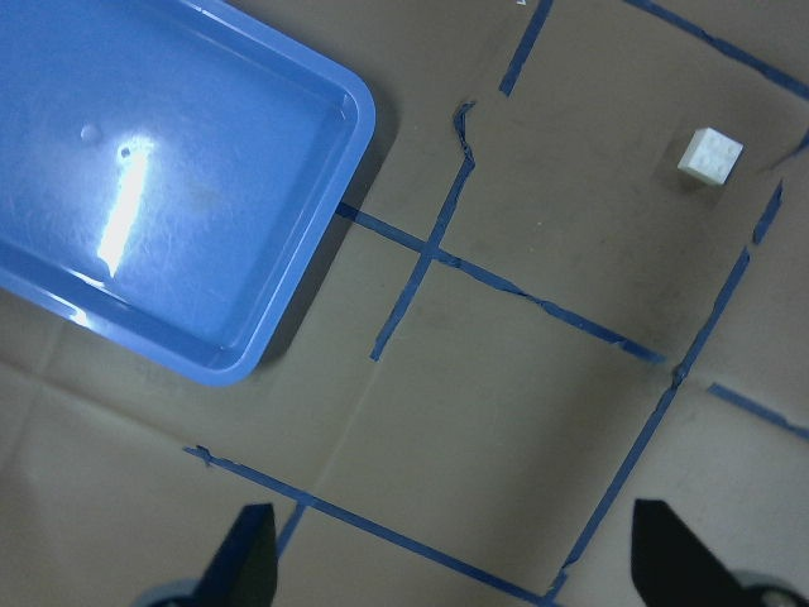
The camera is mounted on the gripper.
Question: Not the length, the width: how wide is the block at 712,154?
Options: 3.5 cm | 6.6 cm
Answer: 3.5 cm

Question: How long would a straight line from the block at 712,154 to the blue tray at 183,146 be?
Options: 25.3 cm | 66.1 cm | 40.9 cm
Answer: 40.9 cm

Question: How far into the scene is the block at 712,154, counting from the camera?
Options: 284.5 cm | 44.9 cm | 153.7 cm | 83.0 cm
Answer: 44.9 cm

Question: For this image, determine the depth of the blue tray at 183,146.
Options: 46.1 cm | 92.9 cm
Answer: 46.1 cm

